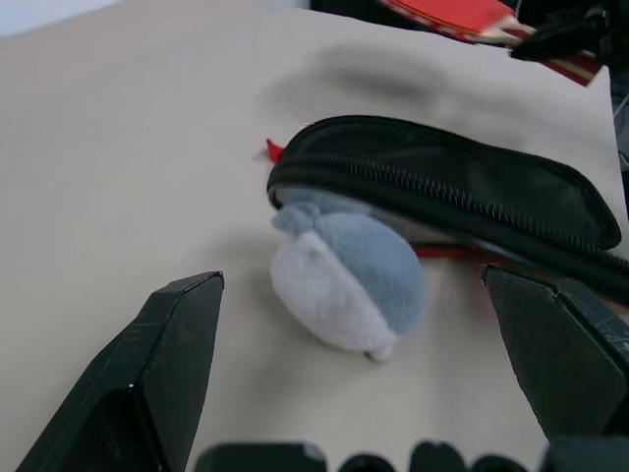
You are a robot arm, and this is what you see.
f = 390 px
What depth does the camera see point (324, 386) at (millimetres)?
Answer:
168 millimetres
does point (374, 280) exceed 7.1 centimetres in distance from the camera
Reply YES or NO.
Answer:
YES
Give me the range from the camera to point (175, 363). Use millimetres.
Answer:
70 millimetres
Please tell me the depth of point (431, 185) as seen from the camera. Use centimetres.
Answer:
14 centimetres
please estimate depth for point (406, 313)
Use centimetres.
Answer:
15 centimetres
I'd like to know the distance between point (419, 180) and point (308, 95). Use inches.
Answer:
11 inches
